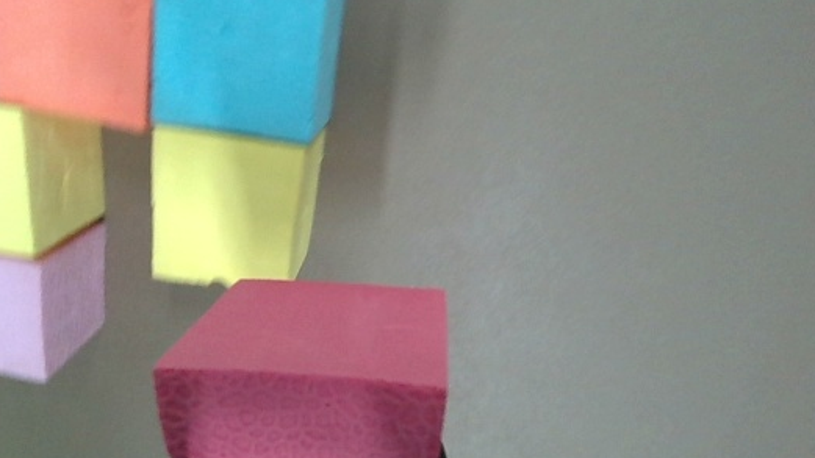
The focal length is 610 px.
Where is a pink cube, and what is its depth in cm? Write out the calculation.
Pixel: (302, 394)
Edges: (166, 437), (437, 457)
Size in the image = √((437 - 166)² + (457 - 437)²) = 272 px
Real size ≈ 5.7 cm
Distance from the camera = focal length × real size / size in the image = 610 × 5.7 / 272 = 12.8 cm
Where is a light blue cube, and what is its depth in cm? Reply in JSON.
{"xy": [246, 35], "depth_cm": 21.1}
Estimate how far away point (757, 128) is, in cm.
26.3
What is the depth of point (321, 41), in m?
0.212
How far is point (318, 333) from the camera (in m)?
0.141
